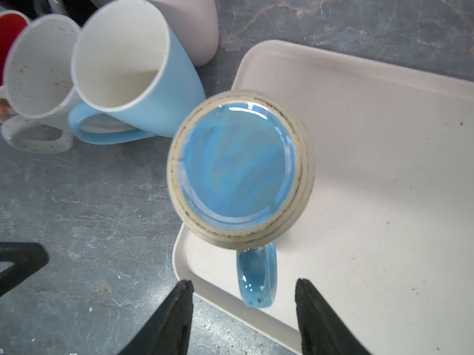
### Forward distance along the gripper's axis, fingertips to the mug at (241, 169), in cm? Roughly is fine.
4

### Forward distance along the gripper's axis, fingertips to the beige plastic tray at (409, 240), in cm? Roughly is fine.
7

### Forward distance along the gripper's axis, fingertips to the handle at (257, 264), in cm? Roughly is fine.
2

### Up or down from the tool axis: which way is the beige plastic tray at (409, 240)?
down

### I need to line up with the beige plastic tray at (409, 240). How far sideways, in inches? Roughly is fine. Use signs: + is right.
+6

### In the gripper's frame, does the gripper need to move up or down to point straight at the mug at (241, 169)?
up

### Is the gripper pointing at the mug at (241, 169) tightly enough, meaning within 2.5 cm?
No.

